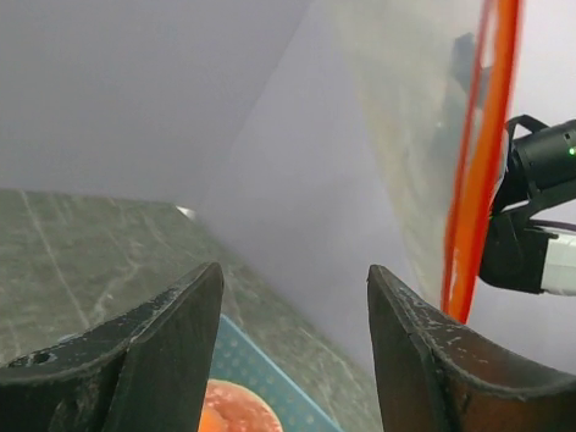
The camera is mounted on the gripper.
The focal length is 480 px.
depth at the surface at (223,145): 1013 mm.
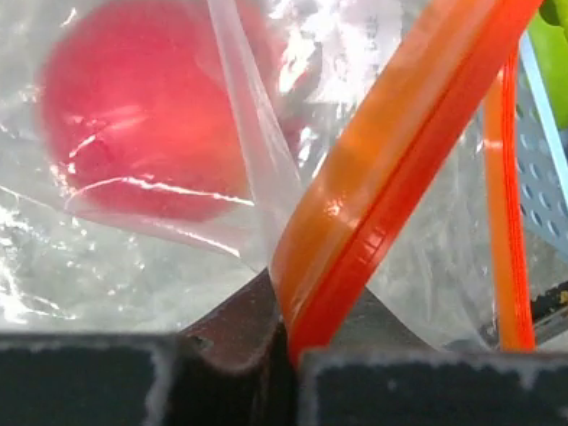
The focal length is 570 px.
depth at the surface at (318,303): 81 mm.
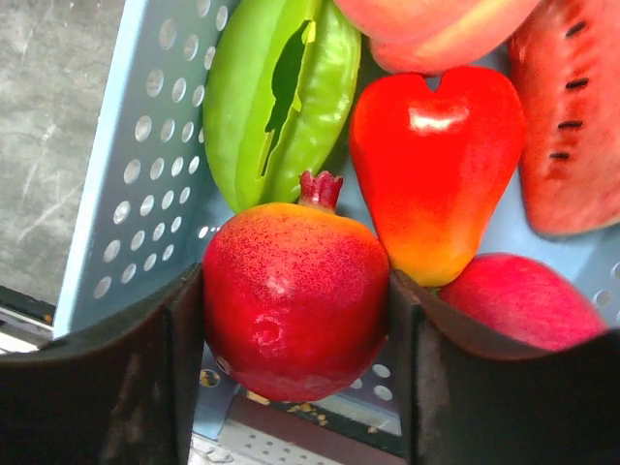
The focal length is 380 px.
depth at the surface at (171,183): 153 mm.
